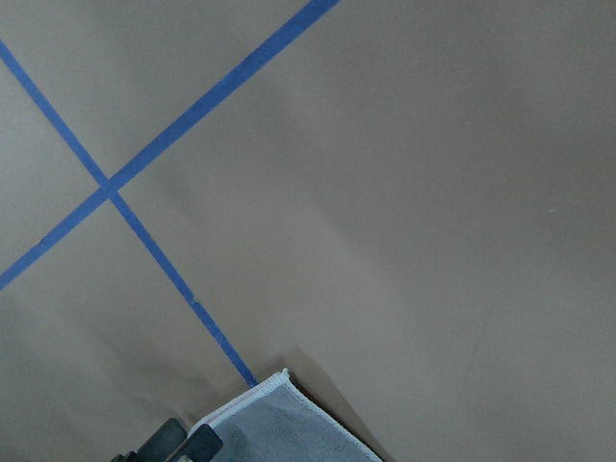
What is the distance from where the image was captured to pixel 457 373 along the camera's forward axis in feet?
0.98

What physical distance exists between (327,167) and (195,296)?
5.76 inches

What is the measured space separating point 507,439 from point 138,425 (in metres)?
0.31

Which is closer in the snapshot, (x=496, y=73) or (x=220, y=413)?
(x=496, y=73)

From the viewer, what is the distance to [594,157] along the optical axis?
0.23 metres

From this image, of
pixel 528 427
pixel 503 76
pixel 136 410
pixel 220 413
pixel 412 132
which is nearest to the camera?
pixel 503 76

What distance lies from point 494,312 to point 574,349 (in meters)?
0.05

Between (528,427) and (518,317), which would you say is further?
(528,427)

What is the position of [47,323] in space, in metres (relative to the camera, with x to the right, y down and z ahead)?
(-0.232, 0.084, 0.395)

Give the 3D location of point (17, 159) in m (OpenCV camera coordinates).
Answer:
(-0.223, -0.054, 0.341)

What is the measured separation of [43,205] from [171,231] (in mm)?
114

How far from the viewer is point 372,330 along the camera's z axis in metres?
0.30

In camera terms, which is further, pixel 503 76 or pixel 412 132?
pixel 412 132

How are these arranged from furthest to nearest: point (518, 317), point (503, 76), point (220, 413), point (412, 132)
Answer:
point (220, 413), point (518, 317), point (412, 132), point (503, 76)

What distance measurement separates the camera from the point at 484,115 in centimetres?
24.1

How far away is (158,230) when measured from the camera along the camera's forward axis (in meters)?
0.33

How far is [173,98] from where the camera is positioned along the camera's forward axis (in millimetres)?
287

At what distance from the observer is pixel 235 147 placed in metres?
0.29

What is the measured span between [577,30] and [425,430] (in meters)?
0.27

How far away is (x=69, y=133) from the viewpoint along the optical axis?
318mm

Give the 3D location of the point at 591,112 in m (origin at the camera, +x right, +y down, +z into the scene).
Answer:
(0.145, -0.060, 0.226)

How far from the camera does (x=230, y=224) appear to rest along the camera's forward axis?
0.31 m

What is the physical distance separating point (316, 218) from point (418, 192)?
6.6cm
